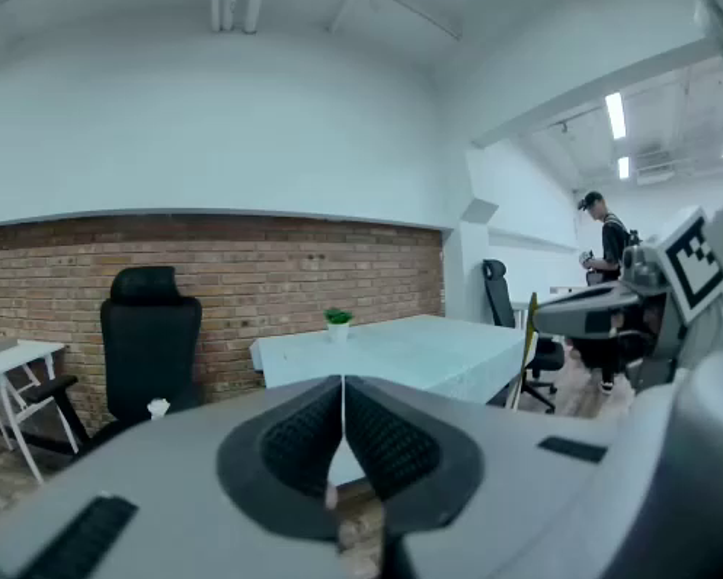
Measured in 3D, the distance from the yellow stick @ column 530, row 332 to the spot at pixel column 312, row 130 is 54.8 in.
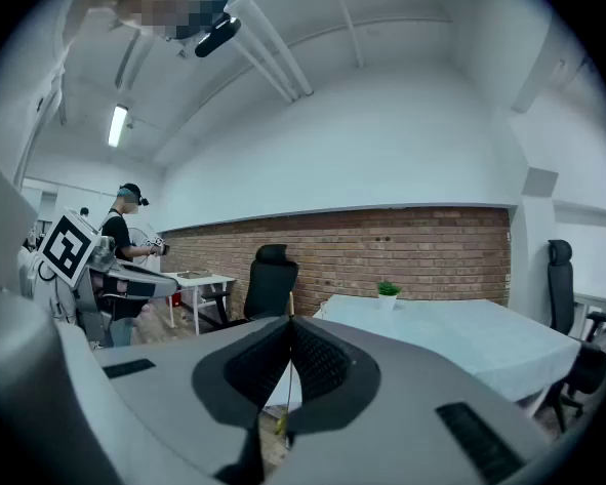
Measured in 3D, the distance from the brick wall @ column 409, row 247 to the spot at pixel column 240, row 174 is 70.4 in.
